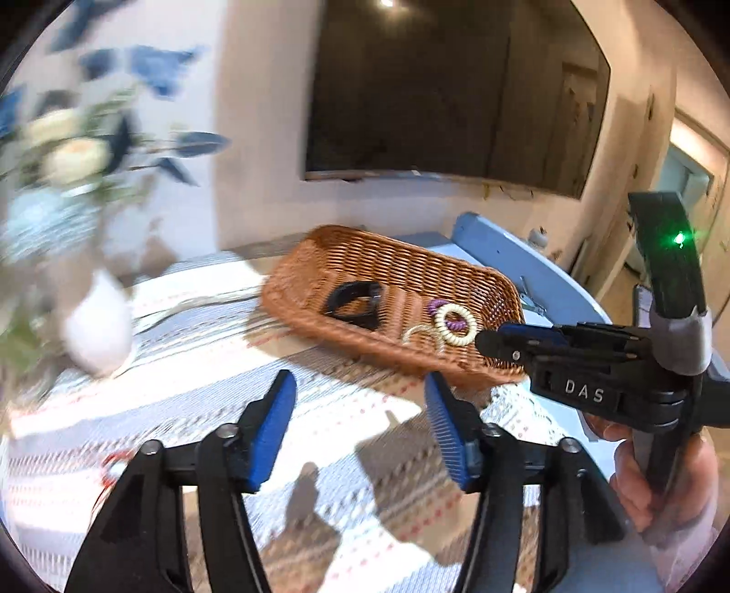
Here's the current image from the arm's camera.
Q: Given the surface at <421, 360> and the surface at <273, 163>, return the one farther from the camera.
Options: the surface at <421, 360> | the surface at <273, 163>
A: the surface at <273, 163>
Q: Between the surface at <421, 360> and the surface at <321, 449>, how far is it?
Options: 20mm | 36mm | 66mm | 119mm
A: 119mm
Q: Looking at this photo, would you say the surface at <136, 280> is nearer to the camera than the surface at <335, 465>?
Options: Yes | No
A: No
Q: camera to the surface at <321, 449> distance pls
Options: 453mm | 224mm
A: 224mm
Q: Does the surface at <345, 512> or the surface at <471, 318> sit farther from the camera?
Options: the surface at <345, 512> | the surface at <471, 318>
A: the surface at <471, 318>
